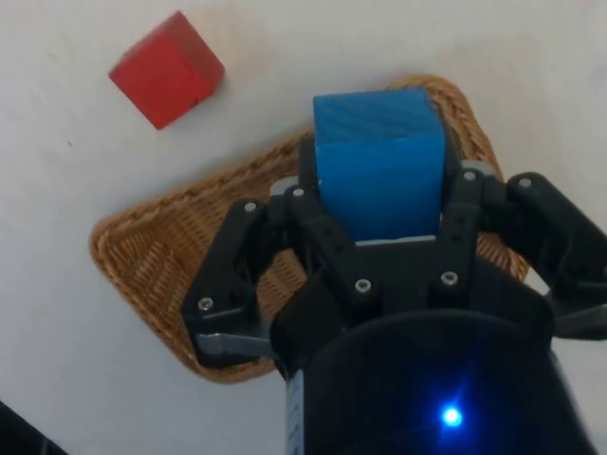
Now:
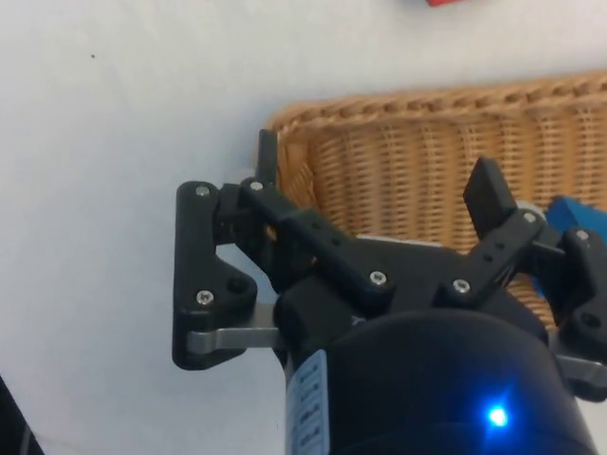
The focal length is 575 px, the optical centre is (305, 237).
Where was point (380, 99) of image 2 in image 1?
[153, 200]
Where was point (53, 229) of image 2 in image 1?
[24, 332]
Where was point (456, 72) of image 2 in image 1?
[232, 143]
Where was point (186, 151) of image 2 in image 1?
[79, 254]
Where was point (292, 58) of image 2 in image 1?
[113, 172]
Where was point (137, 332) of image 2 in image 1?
[117, 384]
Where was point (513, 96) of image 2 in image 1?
[242, 169]
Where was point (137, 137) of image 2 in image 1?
[43, 256]
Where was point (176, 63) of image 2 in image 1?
[40, 201]
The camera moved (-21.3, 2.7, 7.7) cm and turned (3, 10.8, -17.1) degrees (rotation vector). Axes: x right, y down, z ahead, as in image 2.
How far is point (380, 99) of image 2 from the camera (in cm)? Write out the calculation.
Same point in image 1: (153, 200)
Lens distortion: small
Corrected for the turn = (153, 200) rotated by (-3, -10.8, 17.1) degrees = (47, 166)
Parallax in x = 47 - 380 = -333 px
Pixels from centre = 47 - 305 = -258 px
Depth = (focal length * move right - pixels from centre * move ahead) / parallax = (575 * (-21.3) - (-258) * 7.7) / (-333) = (-12247.5 - (-1986.6)) / (-333) = -10260.9 / (-333) = 30.8 cm
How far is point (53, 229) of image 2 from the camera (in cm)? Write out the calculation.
Same point in image 1: (24, 332)
Lens distortion: small
Corrected for the turn = (24, 332) rotated by (-3, -10.8, 17.1) degrees = (-150, 260)
Parallax in x = -150 - 53 = -203 px
Pixels from centre = -150 - 305 = -455 px
Depth = (focal length * move right - pixels from centre * move ahead) / parallax = (575 * (-21.3) - (-455) * 7.7) / (-203) = (-12247.5 - (-3503.5)) / (-203) = -8744 / (-203) = 43.1 cm
